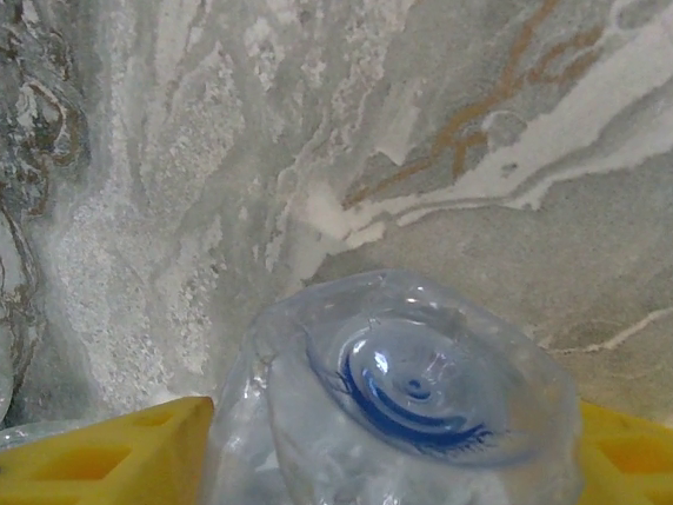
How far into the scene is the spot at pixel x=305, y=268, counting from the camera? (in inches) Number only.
3.8

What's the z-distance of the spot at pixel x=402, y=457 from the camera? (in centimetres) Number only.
6.6

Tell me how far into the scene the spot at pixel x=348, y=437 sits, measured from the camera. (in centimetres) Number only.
6.8

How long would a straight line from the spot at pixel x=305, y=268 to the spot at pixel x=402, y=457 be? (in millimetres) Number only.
44

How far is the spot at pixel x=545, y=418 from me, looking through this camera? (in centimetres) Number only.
7.5

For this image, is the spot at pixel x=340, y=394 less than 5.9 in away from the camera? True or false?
true

